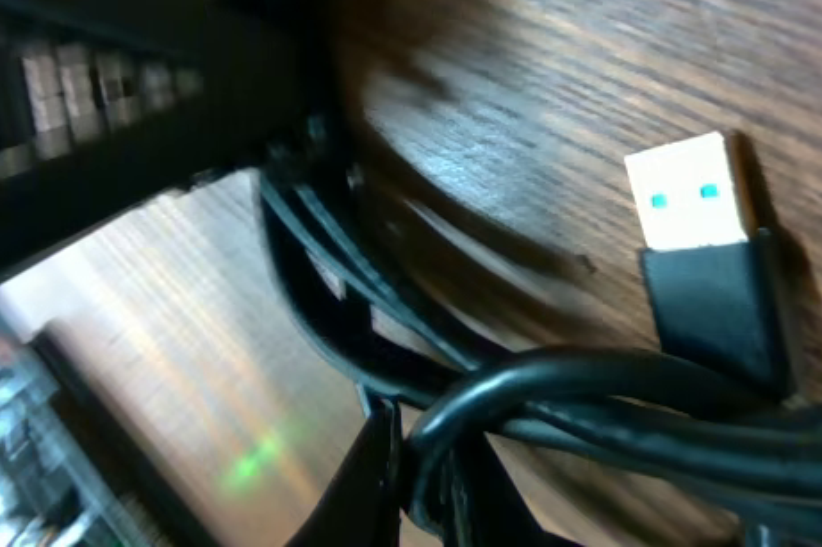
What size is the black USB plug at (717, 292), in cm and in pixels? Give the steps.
Actual span ≈ 3.0 cm
Endpoints: (688, 139), (734, 379)
Span in the image = √((734 - 688)² + (379 - 139)²) = 244 px
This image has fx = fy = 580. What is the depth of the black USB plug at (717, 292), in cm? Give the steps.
Distance from the camera = focal length · actual span / span in the image = 580 · 3.0 / 244 = 7.1 cm
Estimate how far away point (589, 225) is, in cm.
8.4
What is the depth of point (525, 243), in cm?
9.3
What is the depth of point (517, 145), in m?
0.09
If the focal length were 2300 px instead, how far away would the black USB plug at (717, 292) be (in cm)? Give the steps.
Distance from the camera = focal length · actual span / span in the image = 2300 · 3.0 / 244 = 28.3 cm
